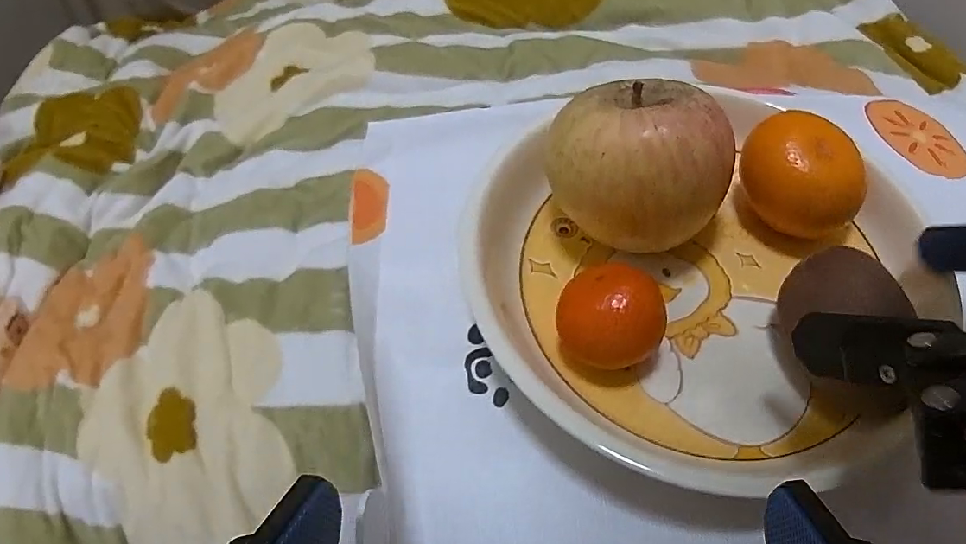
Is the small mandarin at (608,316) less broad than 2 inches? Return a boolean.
True
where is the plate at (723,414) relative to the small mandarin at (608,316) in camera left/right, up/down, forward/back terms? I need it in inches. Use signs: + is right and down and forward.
[1.6, 1.3, 0.5]
